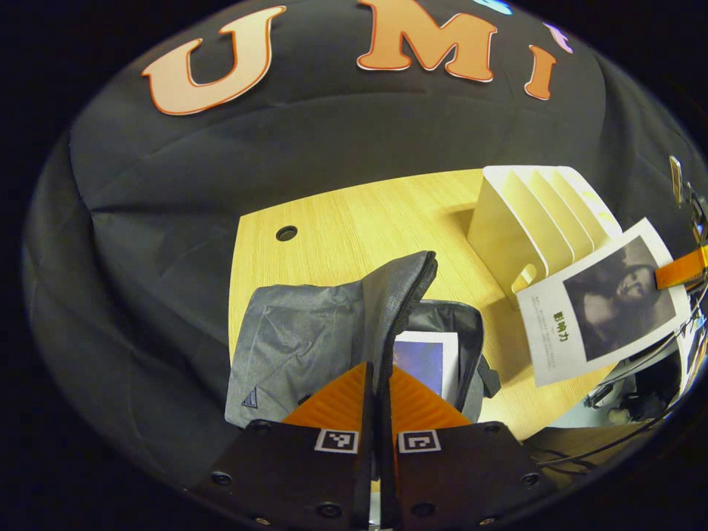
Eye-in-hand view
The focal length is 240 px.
(1) distance camera point 243,408
Solution: 26.3 centimetres
(2) From where this photo was taken, how far away is point 262,378?
Solution: 30.4 centimetres
(3) What distance is point 526,298 from the camera at?
Solution: 27.1 centimetres
(4) How far do you reckon point 526,298 is from point 267,355?
Solution: 40.8 centimetres
